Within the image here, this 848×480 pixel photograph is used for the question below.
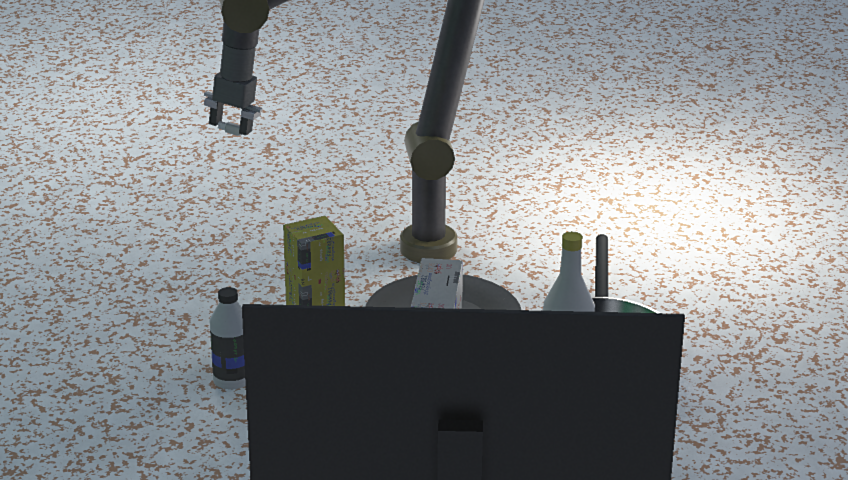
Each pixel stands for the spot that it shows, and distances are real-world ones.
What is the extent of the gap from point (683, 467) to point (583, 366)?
0.504 metres

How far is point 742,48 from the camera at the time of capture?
403.7 centimetres

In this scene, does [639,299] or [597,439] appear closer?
[597,439]

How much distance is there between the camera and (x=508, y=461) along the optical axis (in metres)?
2.261

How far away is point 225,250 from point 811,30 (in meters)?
1.631

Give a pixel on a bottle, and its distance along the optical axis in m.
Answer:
[227, 341], 2.760 m

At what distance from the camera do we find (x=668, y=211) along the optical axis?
10.949ft

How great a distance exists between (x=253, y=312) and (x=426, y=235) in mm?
1005

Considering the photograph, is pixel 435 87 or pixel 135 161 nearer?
pixel 435 87

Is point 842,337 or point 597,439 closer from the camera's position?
point 597,439

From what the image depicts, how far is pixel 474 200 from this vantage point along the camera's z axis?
3372 mm

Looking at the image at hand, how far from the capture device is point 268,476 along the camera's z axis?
7.496 feet

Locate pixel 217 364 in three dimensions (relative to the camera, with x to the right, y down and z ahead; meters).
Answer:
(-0.319, 0.192, 2.787)

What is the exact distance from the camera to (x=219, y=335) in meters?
2.758

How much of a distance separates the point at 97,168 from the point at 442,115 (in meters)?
0.797

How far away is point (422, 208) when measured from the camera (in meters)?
3.127

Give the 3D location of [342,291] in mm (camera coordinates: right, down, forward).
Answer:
(-129, 82, 2870)

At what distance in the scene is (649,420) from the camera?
222.4 centimetres
